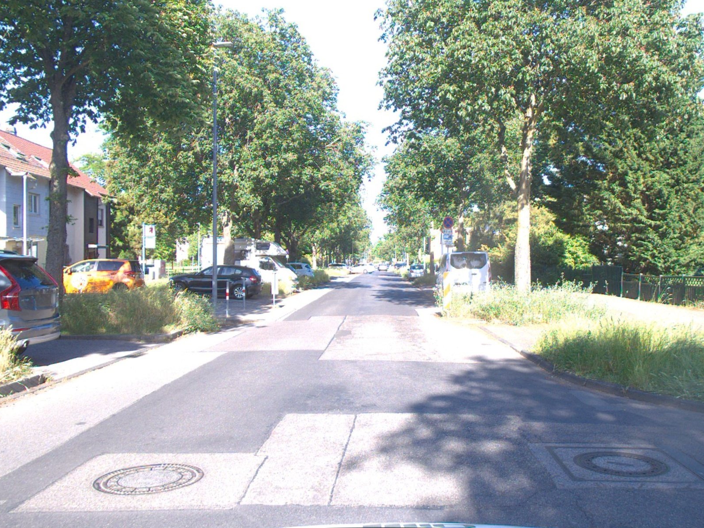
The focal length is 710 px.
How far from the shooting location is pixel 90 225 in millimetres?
54212

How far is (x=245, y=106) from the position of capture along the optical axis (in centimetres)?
3526

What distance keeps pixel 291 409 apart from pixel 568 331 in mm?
5389

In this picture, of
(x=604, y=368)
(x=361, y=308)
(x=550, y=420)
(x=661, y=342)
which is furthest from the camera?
(x=361, y=308)

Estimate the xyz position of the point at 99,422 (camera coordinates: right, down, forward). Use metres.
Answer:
(-2.53, 1.51, 7.26)

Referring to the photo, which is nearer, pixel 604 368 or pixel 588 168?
pixel 604 368

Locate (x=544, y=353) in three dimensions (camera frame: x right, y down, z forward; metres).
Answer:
(3.21, 1.42, 11.78)

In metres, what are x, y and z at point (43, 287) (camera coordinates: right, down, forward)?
(-4.77, 0.36, 11.22)

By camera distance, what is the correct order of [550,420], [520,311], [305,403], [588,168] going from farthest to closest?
[588,168] > [520,311] > [305,403] > [550,420]

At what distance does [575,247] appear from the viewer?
147 ft

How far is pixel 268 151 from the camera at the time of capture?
37273 mm

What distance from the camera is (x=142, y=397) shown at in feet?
28.0

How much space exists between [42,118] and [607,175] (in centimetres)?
1955

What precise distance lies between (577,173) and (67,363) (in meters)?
21.3

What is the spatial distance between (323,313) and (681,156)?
13.7 m

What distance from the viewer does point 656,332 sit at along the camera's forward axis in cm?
1041

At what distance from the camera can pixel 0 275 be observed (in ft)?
34.3

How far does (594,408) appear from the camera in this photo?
7.66m

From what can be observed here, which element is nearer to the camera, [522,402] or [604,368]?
[522,402]

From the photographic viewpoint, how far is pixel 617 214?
87.3 feet

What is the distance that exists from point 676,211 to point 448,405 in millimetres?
20510

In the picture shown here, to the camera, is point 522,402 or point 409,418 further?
point 522,402

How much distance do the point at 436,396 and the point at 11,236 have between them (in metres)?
38.4
